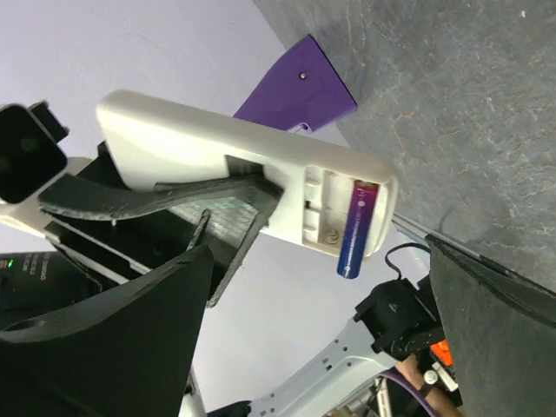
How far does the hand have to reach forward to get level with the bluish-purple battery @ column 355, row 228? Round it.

1 cm in the pointing direction.

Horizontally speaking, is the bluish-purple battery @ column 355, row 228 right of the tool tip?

yes

